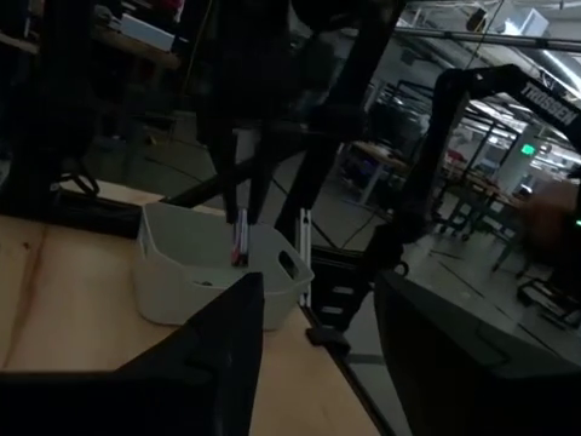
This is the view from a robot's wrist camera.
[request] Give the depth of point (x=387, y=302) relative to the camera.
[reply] approximately 0.3 ft
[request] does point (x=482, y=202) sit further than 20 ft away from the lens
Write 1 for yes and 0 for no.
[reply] 0
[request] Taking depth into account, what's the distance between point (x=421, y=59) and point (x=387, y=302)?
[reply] approximately 16.4 ft
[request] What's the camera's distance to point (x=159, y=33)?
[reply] approximately 7.1 ft
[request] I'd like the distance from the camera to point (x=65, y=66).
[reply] approximately 1.4 ft
